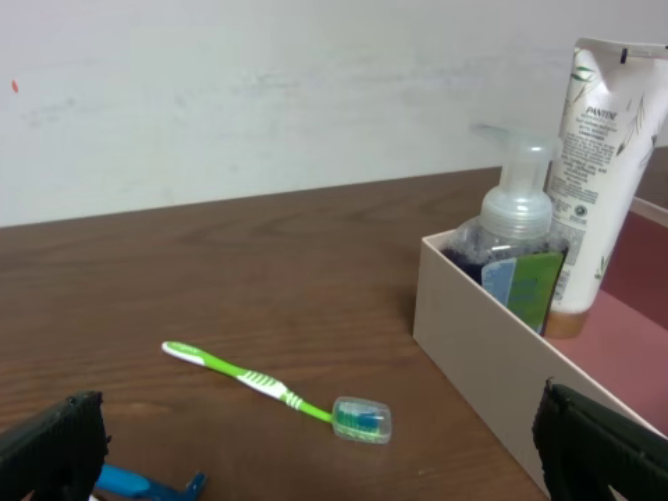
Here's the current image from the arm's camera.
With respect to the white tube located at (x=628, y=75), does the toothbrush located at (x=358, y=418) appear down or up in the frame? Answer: down
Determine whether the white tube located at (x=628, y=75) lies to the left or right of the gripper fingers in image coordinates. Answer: right
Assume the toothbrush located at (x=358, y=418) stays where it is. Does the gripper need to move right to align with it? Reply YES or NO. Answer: YES
